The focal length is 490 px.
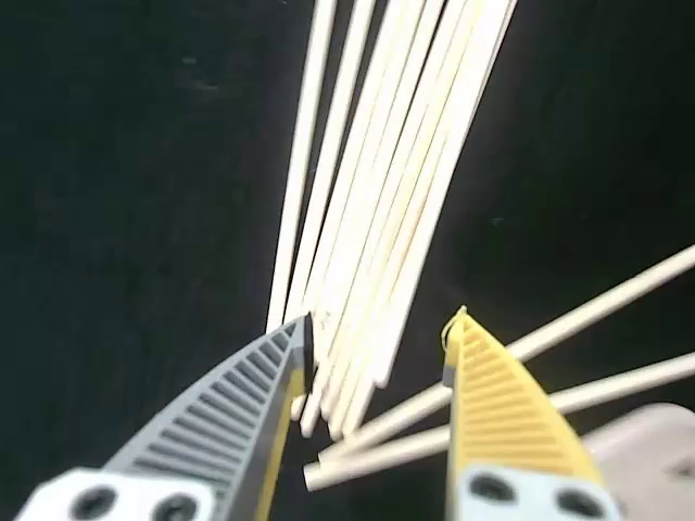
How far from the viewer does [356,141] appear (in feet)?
0.58

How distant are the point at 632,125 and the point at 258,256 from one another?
143mm

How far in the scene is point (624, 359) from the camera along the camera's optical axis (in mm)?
190

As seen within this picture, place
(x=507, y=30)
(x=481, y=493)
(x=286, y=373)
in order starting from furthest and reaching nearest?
(x=507, y=30) > (x=286, y=373) > (x=481, y=493)

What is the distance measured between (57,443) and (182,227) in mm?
106

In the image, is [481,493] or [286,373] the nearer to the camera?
[481,493]

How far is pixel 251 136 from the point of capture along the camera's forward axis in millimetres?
181

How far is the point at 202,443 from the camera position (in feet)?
0.29

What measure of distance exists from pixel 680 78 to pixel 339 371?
0.16m

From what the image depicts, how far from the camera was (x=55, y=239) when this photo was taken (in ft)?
0.62

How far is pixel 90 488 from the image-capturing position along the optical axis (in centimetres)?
7.2

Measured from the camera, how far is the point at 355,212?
18.0 centimetres

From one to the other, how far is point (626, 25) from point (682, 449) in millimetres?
156

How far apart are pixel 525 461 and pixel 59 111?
186mm

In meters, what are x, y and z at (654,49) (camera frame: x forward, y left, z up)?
(0.171, -0.110, 0.071)

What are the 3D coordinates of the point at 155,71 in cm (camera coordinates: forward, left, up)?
(17.8, 6.4, 6.6)

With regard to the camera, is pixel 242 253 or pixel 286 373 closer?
pixel 286 373

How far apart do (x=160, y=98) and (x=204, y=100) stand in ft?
0.05

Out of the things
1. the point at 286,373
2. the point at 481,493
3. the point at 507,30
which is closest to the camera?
the point at 481,493

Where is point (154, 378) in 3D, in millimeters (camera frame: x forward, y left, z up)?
(198, 72, -49)

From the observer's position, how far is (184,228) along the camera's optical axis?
0.615 ft

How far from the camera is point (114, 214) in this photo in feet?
0.61
